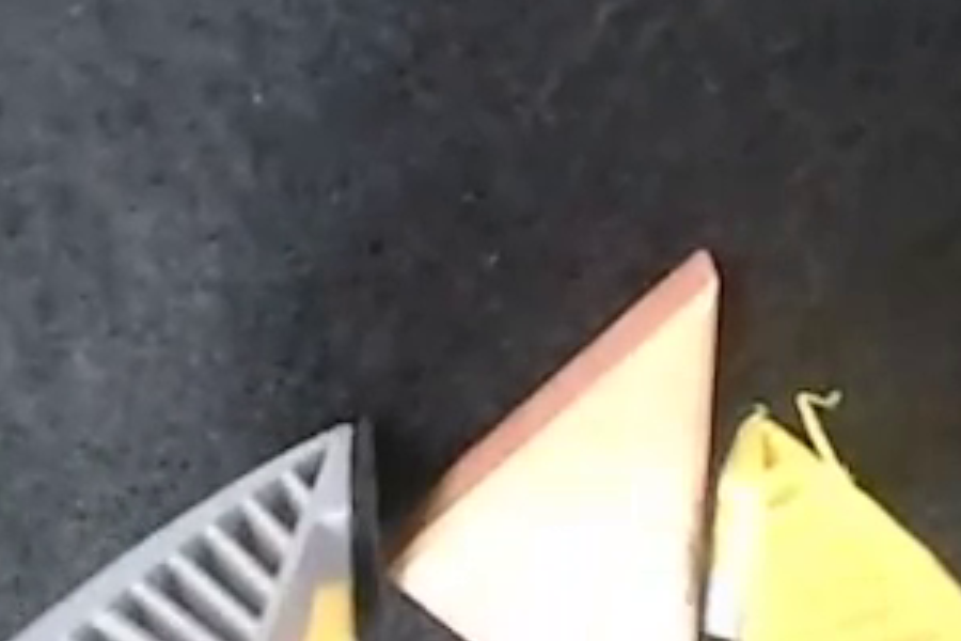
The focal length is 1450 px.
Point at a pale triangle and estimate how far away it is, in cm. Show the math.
Position in the image: (574, 562)
Endpoints: (428, 512), (706, 534)
Span in pixels = √((706 − 428)² + (534 − 512)²) = 279 px
True span ≈ 2.1 cm
Distance from the camera = focal length × true span ÷ span in pixels = 1450 × 2.1 ÷ 279 = 10.9 cm
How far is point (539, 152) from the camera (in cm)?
10.2
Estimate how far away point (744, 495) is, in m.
0.110
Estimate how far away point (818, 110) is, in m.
0.101
